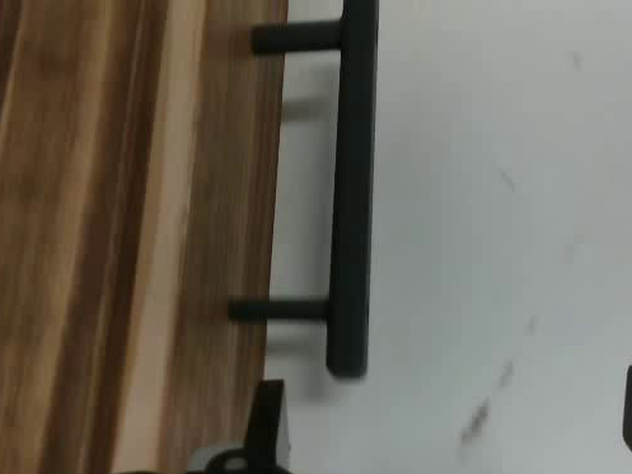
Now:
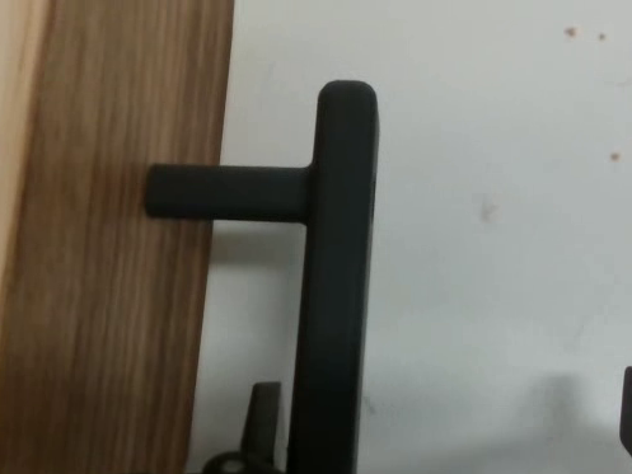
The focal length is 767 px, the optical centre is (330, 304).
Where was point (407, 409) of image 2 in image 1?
[536, 195]
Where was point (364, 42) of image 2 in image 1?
out of view
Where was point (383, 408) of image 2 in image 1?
[520, 196]
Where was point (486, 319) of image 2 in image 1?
[583, 138]
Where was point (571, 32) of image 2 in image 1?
out of view
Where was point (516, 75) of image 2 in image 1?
out of view
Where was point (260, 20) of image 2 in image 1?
out of view
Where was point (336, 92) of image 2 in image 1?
out of view
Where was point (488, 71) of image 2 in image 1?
out of view
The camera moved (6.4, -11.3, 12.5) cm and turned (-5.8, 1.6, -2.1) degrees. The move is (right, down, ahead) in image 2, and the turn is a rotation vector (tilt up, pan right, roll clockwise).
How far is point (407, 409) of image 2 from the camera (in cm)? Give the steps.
In image 1: (536, 195)
Lens distortion: small
Without the rotation = (536, 195) rotated by (5.8, -1.6, 2.1) degrees = (522, 123)
Parallax in y = 123 - 409 = -286 px
Pixels from centre = 123 - 304 = -181 px
Depth = (focal length * move down - pixels from centre * move ahead) / parallax = (767 * (-11.3) - (-181) * 12.5) / (-286) = (-8667.1 - (-2262.5)) / (-286) = -6404.6 / (-286) = 22.4 cm
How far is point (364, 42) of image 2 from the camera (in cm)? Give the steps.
In image 1: out of view, so can't triangulate
Depth by eye: about 25.2 cm
